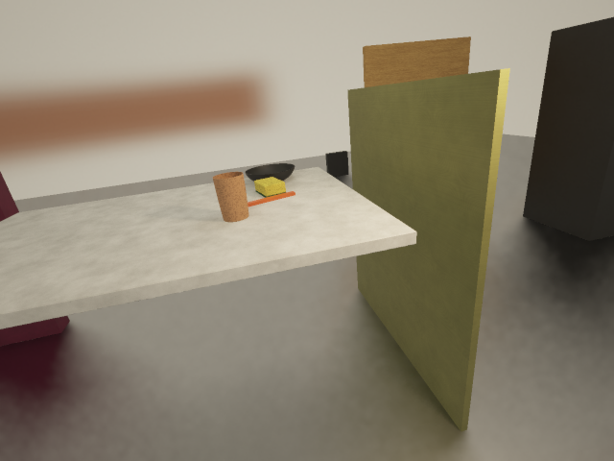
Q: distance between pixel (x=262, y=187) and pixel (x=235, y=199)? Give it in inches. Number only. 8.4
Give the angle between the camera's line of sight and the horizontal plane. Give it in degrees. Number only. 22
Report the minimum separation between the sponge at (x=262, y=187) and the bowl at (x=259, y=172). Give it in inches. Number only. 0.5
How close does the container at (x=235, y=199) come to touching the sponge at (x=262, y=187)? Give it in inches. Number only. 5.1
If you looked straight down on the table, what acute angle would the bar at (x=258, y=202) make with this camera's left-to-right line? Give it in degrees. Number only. 29
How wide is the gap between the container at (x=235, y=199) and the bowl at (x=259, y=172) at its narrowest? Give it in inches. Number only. 10.0
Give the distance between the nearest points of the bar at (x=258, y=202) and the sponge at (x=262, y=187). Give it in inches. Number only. 0.7
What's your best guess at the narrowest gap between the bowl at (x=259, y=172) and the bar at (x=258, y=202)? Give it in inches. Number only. 5.3
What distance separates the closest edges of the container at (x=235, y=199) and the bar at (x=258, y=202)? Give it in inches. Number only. 1.9
